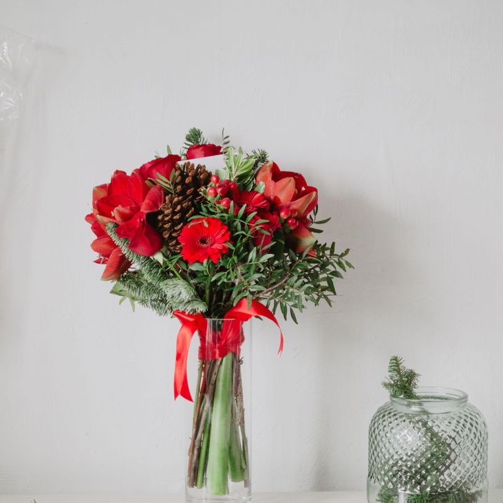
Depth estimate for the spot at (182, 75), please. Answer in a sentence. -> The camera depth at the spot at (182, 75) is 1.78m.
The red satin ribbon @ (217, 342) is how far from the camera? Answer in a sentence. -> The distance from the camera to the red satin ribbon @ (217, 342) is 1.63m.
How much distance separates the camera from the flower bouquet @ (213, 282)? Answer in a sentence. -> The depth of the flower bouquet @ (213, 282) is 1.61m.
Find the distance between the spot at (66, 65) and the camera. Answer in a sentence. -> The spot at (66, 65) sits 1.78m from the camera.
